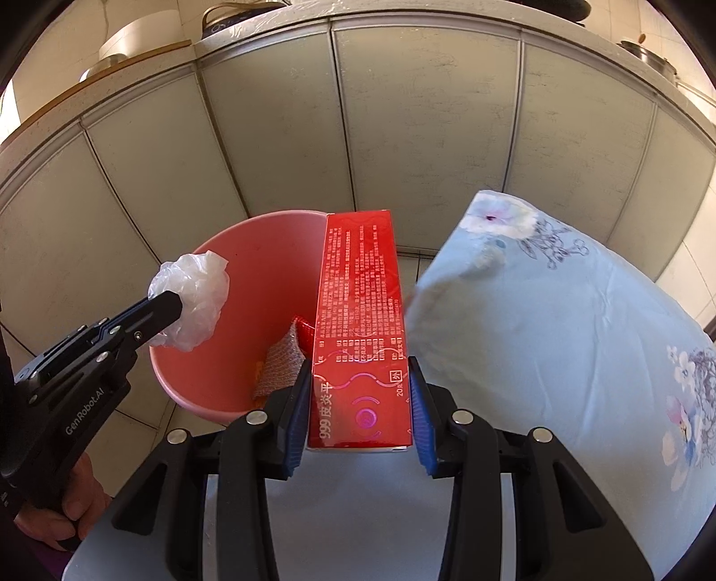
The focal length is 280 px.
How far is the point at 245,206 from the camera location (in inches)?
32.71

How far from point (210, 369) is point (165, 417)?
547 mm

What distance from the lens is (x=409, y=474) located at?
134 mm

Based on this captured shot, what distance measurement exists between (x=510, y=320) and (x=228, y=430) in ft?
0.650

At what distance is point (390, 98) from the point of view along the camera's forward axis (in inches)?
19.19

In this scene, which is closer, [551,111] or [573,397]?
[573,397]

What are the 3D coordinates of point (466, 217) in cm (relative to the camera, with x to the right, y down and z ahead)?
(11.3, -8.0, 26.5)

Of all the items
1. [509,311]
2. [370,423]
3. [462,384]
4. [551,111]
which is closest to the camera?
[370,423]

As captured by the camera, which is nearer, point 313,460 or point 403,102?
point 313,460

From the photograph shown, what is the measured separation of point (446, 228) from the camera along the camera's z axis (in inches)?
28.96

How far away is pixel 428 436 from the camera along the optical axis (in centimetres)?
7.4

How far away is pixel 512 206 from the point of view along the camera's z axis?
9.97 inches

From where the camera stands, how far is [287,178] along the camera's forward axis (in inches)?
28.30

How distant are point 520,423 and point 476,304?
0.315 ft

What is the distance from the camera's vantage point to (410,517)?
11.7 cm

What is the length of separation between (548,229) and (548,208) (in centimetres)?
49.8

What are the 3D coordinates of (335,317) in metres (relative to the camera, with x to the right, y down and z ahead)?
(-0.011, 0.011, 0.125)

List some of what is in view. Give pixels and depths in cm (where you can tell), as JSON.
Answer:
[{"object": "long red box", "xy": [360, 286], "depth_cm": 13.4}, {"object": "mesh-looking wrapper", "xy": [280, 362]}]
